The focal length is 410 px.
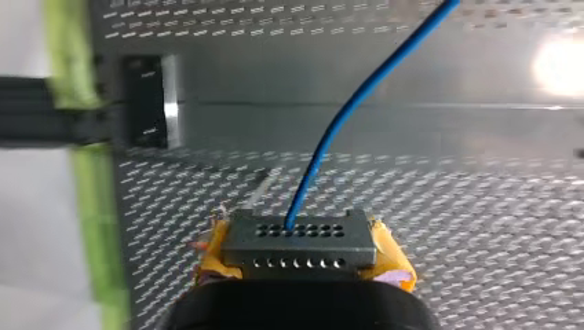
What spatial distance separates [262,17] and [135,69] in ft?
0.488

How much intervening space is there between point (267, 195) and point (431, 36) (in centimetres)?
23.0

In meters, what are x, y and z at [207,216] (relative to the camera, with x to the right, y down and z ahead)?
(-0.101, 0.047, 0.482)

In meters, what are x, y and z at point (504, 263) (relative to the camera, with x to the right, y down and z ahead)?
(0.219, 0.090, 0.432)

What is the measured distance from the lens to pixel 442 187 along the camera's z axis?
0.421 meters

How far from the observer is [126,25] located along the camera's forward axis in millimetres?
435

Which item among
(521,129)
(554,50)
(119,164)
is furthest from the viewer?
(119,164)

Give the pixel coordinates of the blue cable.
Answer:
(345, 117)

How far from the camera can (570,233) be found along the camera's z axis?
0.410m

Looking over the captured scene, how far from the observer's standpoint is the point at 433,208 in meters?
0.429

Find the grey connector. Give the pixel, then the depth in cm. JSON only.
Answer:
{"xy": [300, 238], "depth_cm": 11.3}

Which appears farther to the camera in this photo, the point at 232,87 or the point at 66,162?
the point at 66,162

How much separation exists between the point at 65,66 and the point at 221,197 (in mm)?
222

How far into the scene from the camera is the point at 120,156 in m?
0.480

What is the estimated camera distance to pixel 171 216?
1.610 ft

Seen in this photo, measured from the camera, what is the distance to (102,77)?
1.496 feet

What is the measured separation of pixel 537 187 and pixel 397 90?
0.166 meters

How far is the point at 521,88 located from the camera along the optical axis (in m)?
0.381

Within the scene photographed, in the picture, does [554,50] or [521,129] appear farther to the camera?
[521,129]
